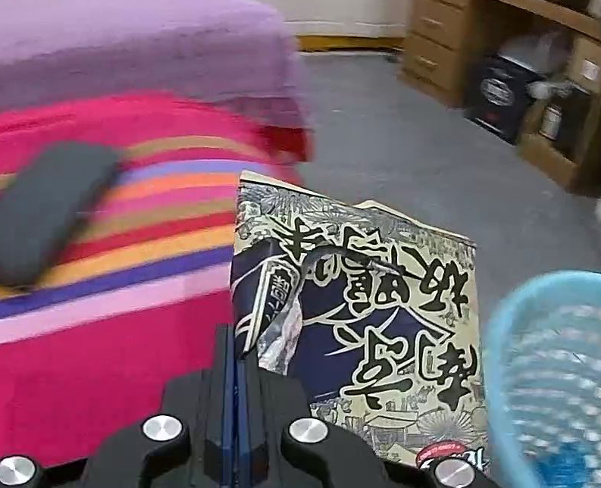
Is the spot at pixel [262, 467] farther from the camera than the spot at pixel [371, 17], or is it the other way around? the spot at pixel [371, 17]
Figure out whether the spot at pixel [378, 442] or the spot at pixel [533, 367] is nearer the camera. the spot at pixel [378, 442]
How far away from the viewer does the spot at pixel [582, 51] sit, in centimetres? about 133.2 centimeters
